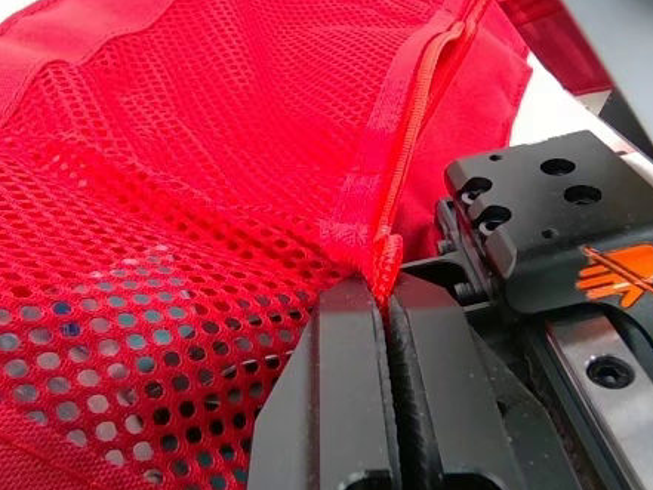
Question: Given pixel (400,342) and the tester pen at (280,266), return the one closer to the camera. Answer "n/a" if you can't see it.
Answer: n/a

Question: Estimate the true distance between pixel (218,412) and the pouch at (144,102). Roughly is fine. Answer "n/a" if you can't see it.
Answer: It's about 8 centimetres.

